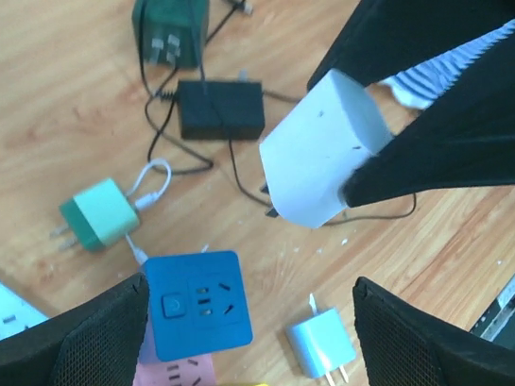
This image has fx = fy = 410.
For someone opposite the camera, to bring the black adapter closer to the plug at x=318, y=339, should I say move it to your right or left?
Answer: left
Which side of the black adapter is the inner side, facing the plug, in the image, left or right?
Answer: right
